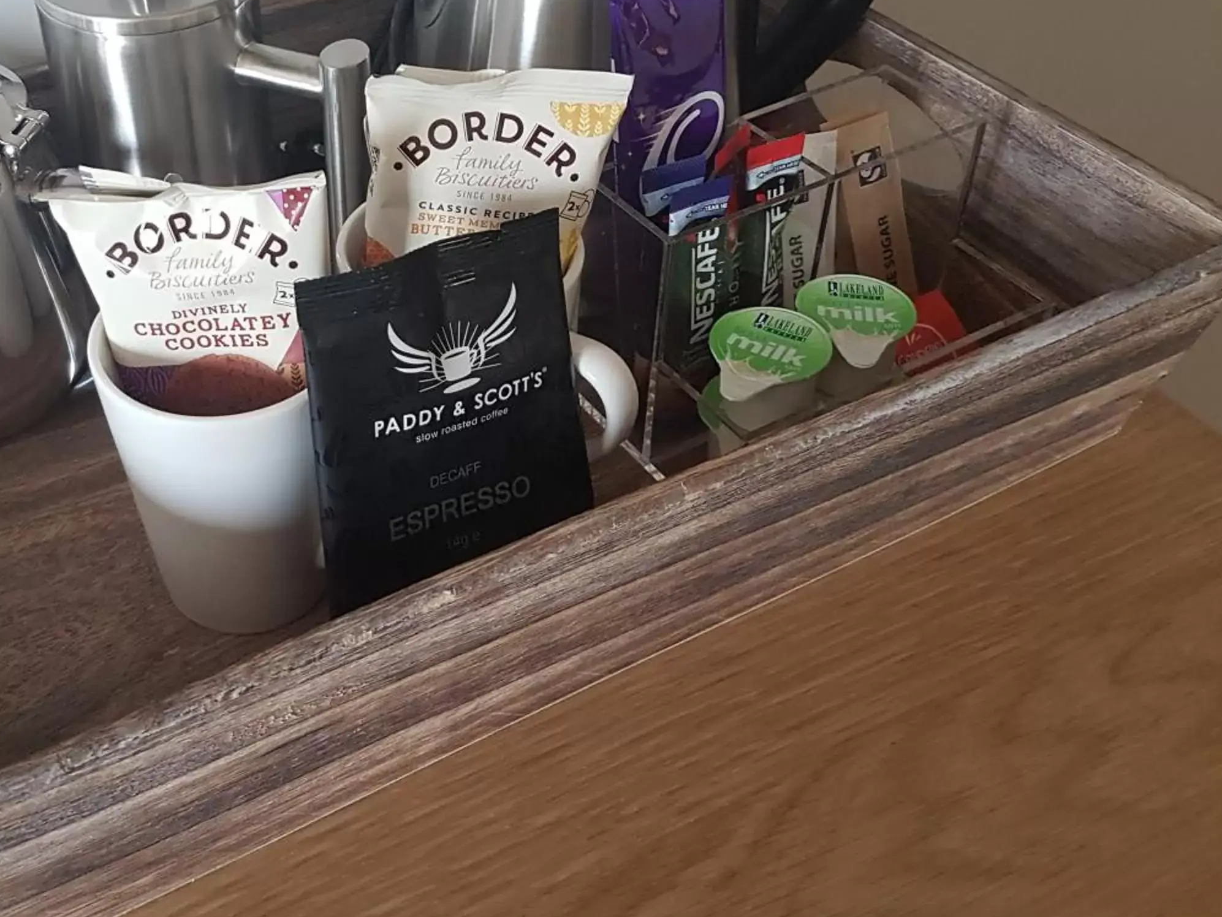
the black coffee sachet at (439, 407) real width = 85 millimetres
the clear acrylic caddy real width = 144 millimetres
